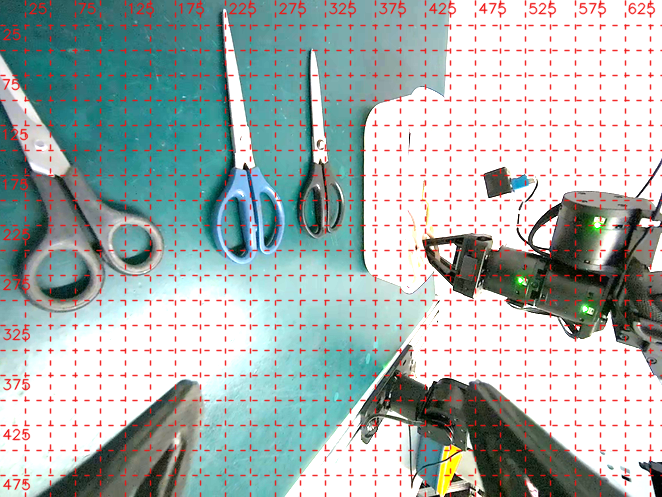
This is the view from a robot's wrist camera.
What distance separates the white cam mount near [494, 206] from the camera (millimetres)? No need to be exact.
337 millimeters

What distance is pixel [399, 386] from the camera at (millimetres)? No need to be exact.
513 millimeters

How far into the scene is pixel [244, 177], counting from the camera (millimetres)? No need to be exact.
213 millimeters

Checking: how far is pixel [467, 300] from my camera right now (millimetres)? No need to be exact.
709 millimeters

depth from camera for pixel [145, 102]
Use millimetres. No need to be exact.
163 millimeters

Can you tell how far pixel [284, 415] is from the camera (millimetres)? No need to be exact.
307 millimeters

